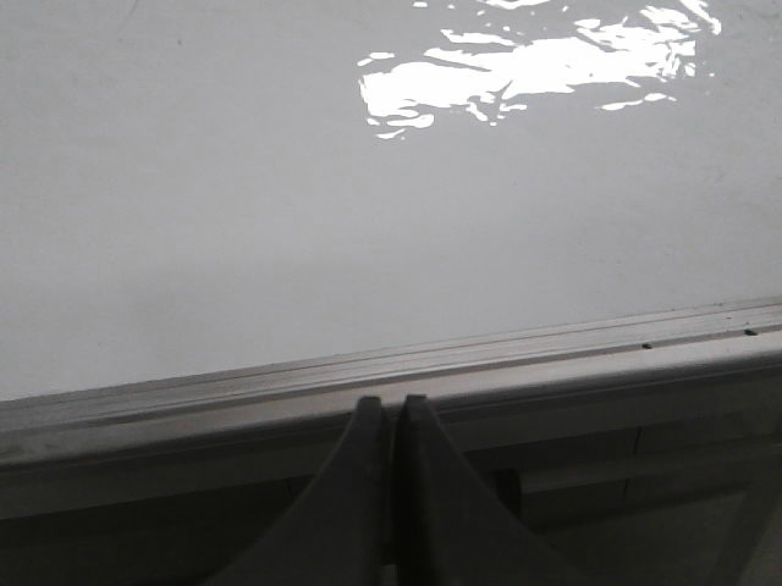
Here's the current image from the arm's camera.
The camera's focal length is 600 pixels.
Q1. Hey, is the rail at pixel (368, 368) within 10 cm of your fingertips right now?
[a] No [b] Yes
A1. b

